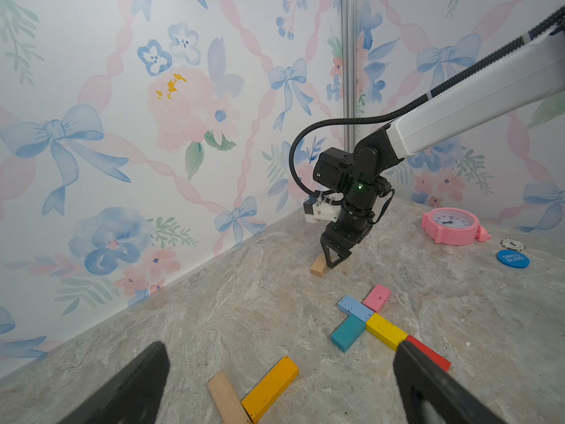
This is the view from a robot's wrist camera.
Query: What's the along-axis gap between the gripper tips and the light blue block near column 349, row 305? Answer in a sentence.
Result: Moving straight along its axis, the tool tip reaches the level of the light blue block near column 349, row 305 after 26.5 cm.
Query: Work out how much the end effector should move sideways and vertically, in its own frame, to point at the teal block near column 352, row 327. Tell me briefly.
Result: The gripper should go 12.0 cm right and 25.7 cm down.
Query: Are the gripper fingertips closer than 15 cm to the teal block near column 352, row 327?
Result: no
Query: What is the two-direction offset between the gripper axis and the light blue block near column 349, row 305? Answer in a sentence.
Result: It's 12.6 cm right and 25.4 cm down in the gripper's frame.
